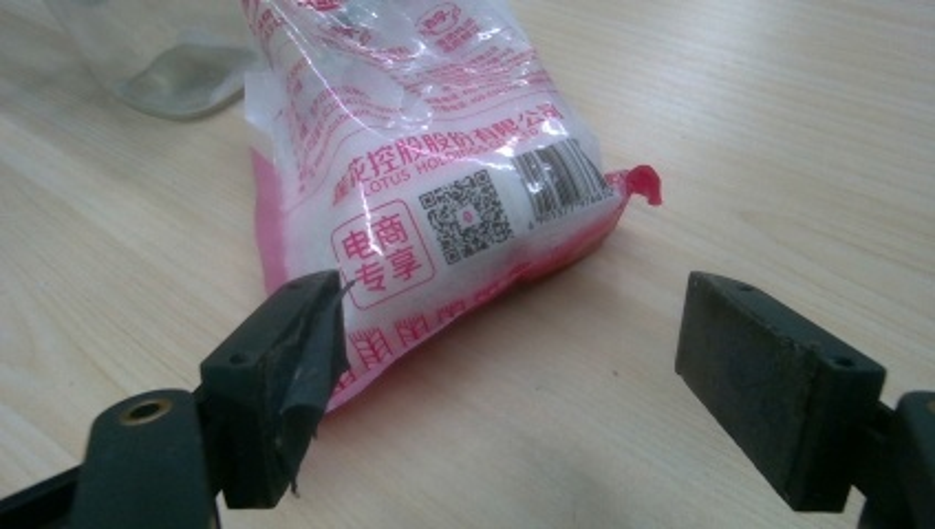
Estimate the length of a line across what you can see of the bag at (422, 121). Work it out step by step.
Actual size ≈ 11.5 cm
Edge pixels: (257, 224), (535, 52)
Apparent size = √((535 − 257)² + (224 − 52)²) = 327 px
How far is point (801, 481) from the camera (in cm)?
6.9
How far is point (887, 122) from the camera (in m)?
0.23
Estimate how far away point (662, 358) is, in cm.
15.5
